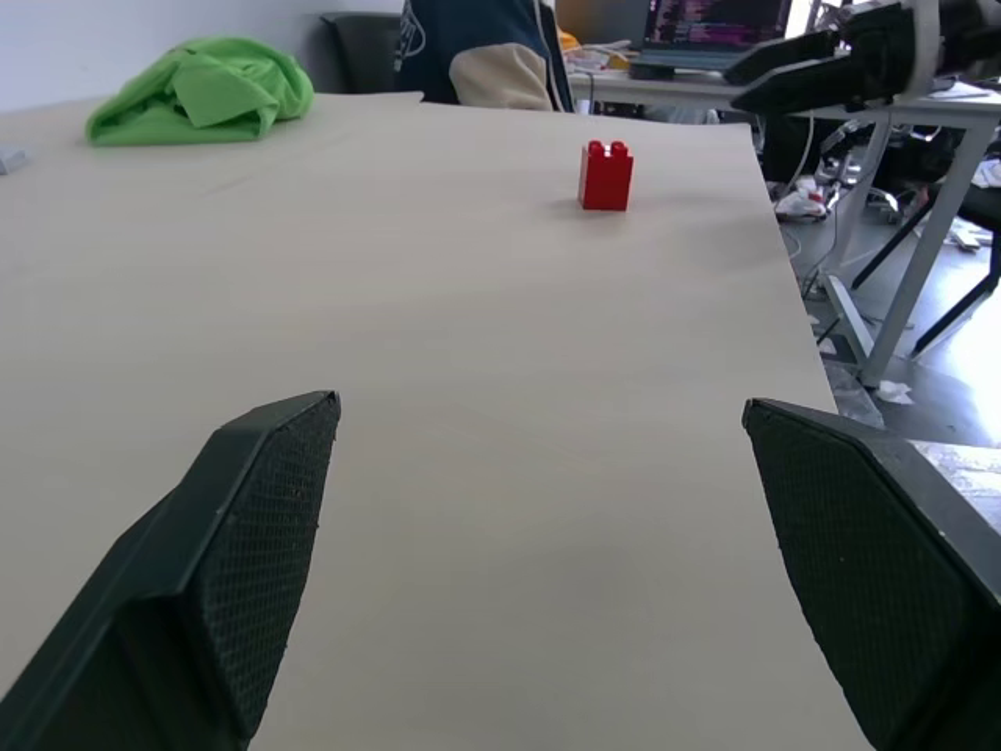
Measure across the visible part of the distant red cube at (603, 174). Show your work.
True span ≈ 3.4 cm
Edges: (580, 174), (630, 176)
Span in pixels = √((630 - 580)² + (176 - 174)²) = 50 px
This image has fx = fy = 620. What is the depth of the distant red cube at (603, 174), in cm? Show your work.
Distance = focal length · true span / span in pixels = 620 · 3.4 / 50 = 42.2 cm
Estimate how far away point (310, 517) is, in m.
0.087
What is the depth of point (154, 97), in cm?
57.0
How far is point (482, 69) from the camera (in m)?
0.865
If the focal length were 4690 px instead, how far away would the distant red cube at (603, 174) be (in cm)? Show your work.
Distance = focal length · true span / span in pixels = 4690 · 3.4 / 50 = 318.9 cm
